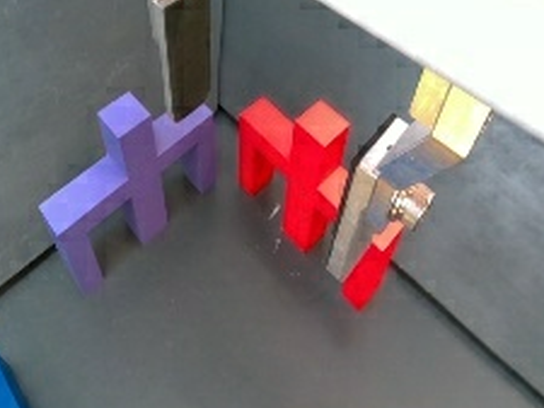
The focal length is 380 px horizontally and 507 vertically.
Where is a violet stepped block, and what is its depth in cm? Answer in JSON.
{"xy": [139, 148], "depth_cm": 29.7}
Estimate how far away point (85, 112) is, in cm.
35.9
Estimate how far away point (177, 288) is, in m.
0.335
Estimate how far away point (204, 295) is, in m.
0.332
